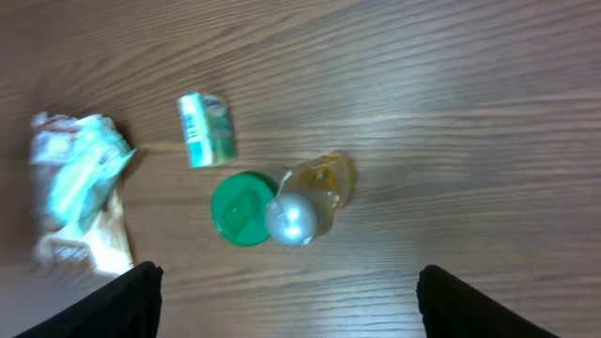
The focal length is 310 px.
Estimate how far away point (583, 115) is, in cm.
26.5
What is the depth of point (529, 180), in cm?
28.0
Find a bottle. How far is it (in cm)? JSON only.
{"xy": [312, 197], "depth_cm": 18.0}
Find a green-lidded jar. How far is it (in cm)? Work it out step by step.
Pixel: (245, 192)
Opposite edges: (236, 244), (248, 172)
Span in the image = √((248 - 236)² + (244 - 172)²) = 73 px
Actual span ≈ 6.6 cm
Depth = focal length · actual span / span in the image = 310 · 6.6 / 73 = 28.0 cm
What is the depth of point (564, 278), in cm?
27.9
